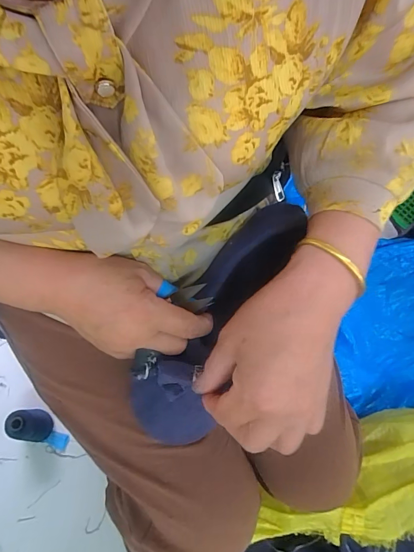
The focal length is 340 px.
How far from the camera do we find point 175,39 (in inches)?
7.03

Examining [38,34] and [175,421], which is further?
[175,421]

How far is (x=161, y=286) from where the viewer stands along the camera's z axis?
0.299 metres

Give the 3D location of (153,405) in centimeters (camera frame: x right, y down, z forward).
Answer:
(-4.6, 11.2, 29.8)

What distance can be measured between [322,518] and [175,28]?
52.1cm

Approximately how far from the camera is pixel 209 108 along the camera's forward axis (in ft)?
0.643

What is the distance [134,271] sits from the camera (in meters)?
0.283

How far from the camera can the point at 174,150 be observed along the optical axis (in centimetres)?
20.5

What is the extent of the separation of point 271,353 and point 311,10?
0.639 ft

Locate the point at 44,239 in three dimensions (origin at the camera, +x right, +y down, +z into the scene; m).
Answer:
(-0.124, -0.028, 0.263)

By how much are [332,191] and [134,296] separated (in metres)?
0.166

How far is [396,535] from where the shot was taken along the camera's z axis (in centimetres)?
42.9

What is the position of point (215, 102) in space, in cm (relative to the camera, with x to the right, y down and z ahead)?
(0.5, -9.9, 19.5)

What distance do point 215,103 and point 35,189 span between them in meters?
0.114

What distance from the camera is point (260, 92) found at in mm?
200

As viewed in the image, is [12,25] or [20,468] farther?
[20,468]

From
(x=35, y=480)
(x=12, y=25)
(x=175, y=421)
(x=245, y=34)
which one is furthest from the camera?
(x=35, y=480)

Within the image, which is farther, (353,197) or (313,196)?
(313,196)

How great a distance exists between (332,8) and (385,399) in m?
0.673

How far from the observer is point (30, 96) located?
182mm

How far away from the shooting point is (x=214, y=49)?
180 mm

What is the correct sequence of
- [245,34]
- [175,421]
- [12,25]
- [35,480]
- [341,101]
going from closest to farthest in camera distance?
[12,25] → [245,34] → [341,101] → [175,421] → [35,480]
